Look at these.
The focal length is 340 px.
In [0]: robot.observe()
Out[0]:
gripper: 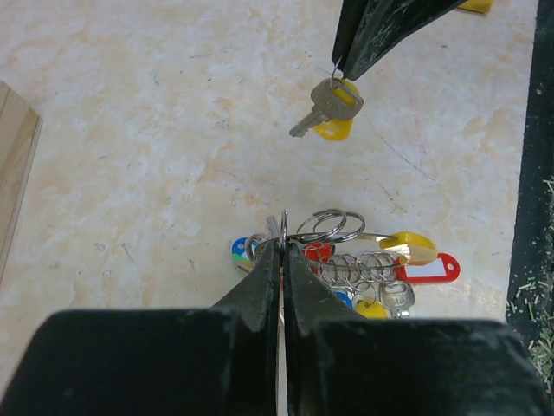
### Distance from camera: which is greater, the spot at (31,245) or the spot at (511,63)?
the spot at (511,63)

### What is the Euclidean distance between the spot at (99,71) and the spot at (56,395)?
approx. 42.0 cm

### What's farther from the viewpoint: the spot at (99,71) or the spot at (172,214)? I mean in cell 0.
the spot at (99,71)

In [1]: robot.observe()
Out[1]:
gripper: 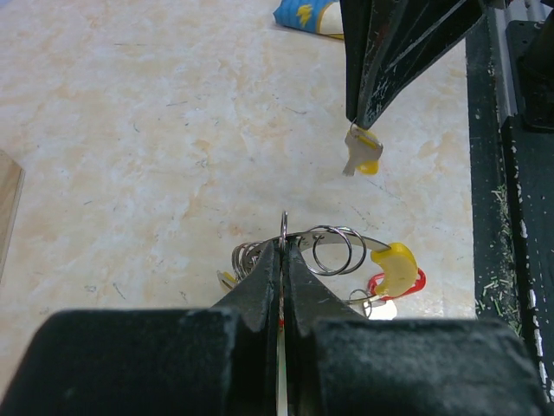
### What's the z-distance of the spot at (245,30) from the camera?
approx. 47.5 cm

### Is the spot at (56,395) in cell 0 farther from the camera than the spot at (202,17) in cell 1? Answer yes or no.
no

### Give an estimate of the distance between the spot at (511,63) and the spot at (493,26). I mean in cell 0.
approx. 5.5 cm

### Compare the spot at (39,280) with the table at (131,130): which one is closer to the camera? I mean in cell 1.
the spot at (39,280)

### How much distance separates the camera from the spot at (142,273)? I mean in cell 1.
approx. 28.9 cm

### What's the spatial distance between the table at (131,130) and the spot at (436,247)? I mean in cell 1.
approx. 33.9 cm

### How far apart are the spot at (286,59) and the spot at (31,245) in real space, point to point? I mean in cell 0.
approx. 29.8 cm

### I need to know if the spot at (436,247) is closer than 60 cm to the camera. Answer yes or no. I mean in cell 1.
yes

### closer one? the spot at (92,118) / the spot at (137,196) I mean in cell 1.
the spot at (137,196)

